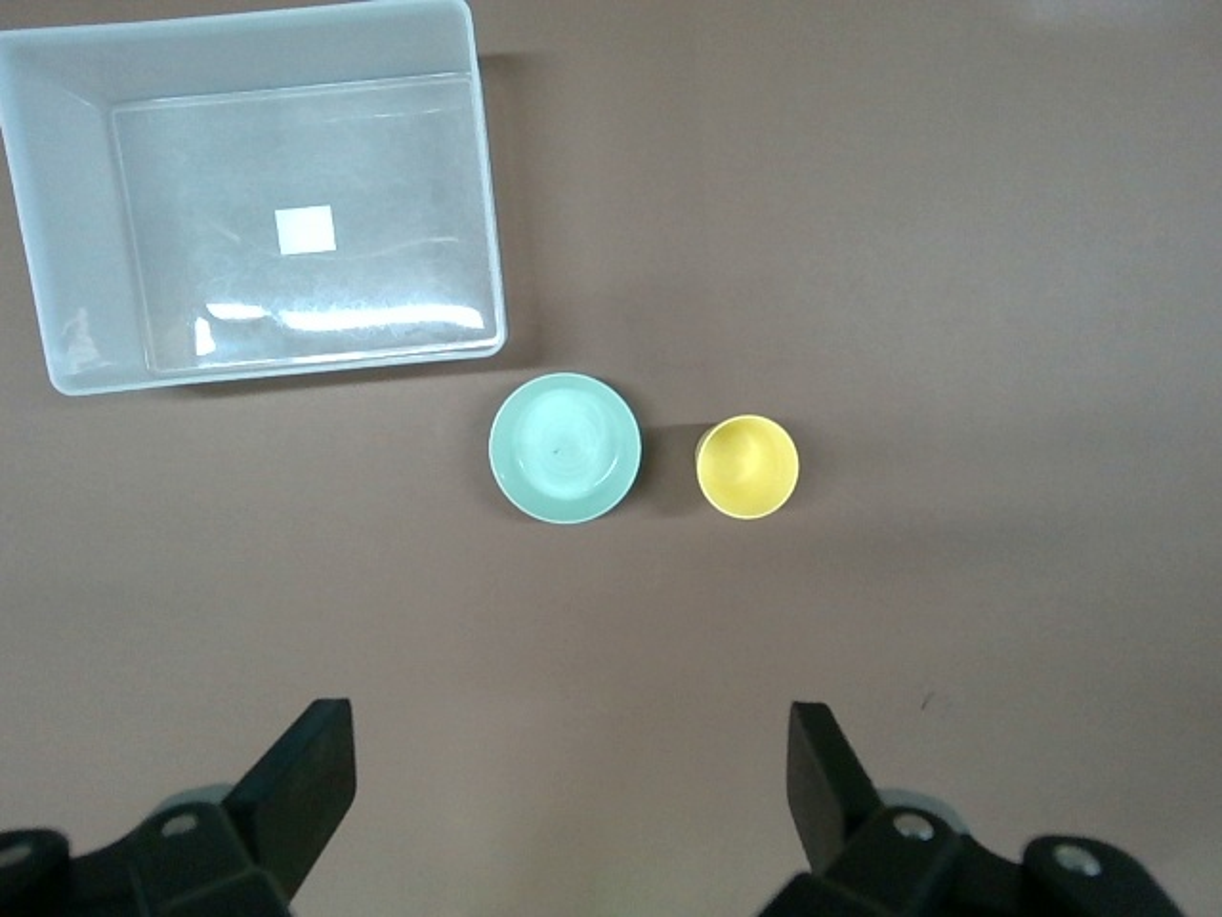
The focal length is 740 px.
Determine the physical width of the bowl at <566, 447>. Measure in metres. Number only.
0.125
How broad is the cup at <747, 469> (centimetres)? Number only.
8.2
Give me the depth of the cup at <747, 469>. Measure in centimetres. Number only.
61.4
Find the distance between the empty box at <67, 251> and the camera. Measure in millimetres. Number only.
536
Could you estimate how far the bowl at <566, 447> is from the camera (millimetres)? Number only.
628
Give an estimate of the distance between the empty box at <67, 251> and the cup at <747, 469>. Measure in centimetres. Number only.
54.0
